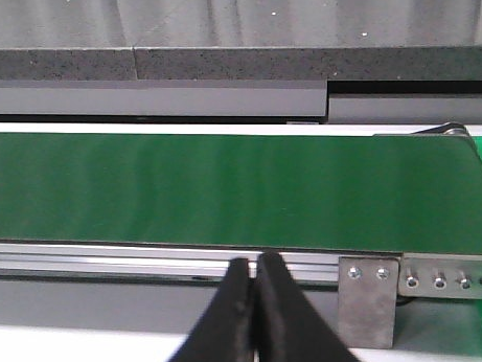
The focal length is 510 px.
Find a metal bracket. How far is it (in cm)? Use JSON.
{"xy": [366, 278], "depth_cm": 29.5}
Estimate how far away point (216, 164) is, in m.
0.39
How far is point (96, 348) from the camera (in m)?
0.33
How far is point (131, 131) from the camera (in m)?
0.62
